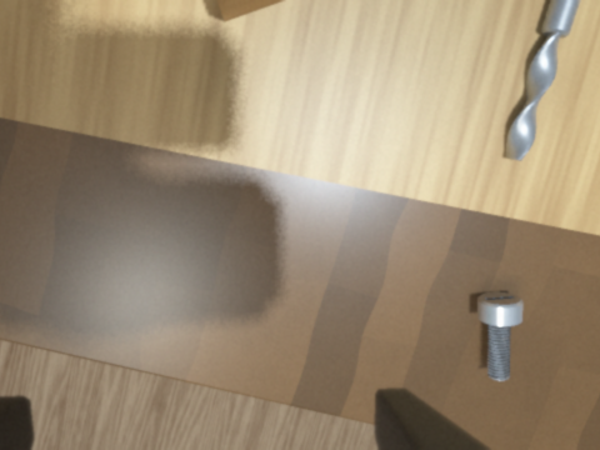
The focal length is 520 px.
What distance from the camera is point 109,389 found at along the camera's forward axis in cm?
104.5

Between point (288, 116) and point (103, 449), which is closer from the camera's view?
point (288, 116)

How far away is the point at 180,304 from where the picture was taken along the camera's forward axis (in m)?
0.236

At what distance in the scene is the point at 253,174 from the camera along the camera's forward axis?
0.227 meters

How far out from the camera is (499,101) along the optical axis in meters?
0.227

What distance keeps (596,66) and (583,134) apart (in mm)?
29

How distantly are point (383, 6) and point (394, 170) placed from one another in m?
0.068

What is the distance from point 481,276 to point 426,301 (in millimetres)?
28

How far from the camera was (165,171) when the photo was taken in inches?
8.81

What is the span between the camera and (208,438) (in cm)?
108.2

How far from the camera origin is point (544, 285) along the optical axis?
0.247 meters

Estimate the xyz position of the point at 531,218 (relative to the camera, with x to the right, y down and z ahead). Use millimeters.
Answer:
(105, -3, 239)

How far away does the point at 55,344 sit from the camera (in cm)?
23.5

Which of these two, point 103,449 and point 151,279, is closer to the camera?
point 151,279

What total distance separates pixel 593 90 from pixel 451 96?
62 mm

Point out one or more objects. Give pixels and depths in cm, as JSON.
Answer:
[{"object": "bolt", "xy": [500, 321], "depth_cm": 22.9}]

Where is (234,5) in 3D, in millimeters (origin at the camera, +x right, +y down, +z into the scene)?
(-24, -81, 190)
